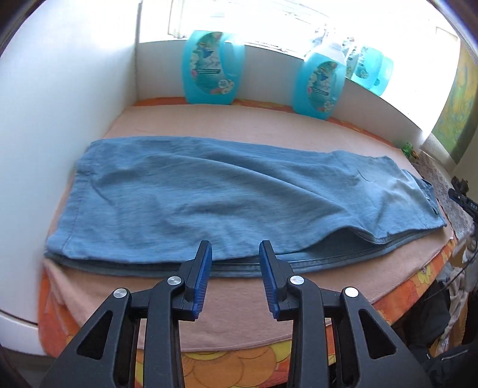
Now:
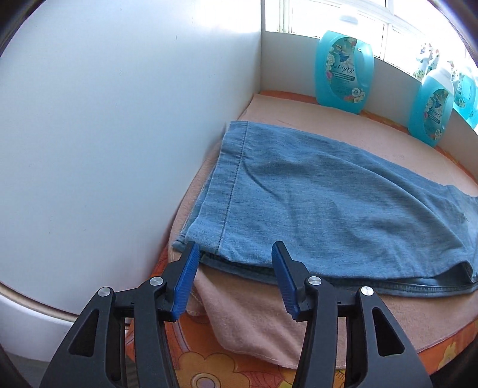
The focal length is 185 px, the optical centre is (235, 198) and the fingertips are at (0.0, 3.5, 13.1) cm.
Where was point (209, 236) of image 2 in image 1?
[58, 242]
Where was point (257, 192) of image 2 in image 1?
[97, 201]
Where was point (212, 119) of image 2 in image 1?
[75, 143]
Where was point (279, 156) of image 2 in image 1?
[115, 166]
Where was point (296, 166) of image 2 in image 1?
[128, 172]
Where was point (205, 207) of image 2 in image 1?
[62, 221]
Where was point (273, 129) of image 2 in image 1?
[119, 141]
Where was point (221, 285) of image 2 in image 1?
[74, 279]
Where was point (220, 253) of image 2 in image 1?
[64, 253]
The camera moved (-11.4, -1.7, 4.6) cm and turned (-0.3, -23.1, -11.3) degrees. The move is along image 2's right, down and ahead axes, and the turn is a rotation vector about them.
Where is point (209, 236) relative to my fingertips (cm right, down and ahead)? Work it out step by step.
In image 1: (58, 242)
Lens distortion: too large to triangulate
Depth ≈ 16.4 cm
Right of the camera = (x − centre x) × depth ÷ focal length = (209 − 235) × 16.4 ÷ 185 = -2.3 cm
Down from the camera = (y − centre y) × depth ÷ focal length = (236 − 198) × 16.4 ÷ 185 = 3.4 cm
Offset = (right, down, depth) − fingertips = (-2.3, 3.4, 16.4) − (0.0, 3.5, 13.1) = (-2.3, -0.1, 3.3) cm
Would closing now pinch that exact spot? no
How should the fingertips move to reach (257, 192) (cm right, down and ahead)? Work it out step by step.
In image 1: (97, 201)
Lens distortion: too large to triangulate
Depth ≈ 19.9 cm
Right of the camera = (x − centre x) × depth ÷ focal length = (257 − 235) × 19.9 ÷ 185 = 2.4 cm
Down from the camera = (y − centre y) × depth ÷ focal length = (192 − 198) × 19.9 ÷ 185 = -0.6 cm
Offset = (right, down, depth) − fingertips = (2.4, -0.6, 19.9) − (0.0, 3.5, 13.1) = (2.4, -4.1, 6.8) cm
Would closing now pinch that exact spot? no
